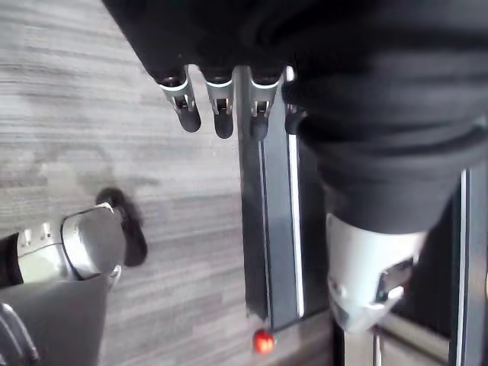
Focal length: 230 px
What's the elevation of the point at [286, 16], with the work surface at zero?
23.6 in.
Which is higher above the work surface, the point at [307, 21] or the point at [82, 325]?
The point at [307, 21].
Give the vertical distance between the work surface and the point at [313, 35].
23.7 in.
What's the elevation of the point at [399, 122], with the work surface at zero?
24.1 in.
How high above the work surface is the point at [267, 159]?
5.7 in.
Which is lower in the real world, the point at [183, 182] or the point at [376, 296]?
The point at [183, 182].
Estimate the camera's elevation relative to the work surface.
25.4 in.
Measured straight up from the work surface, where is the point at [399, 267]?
23.4 in.
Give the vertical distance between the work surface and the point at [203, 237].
0.0 in.
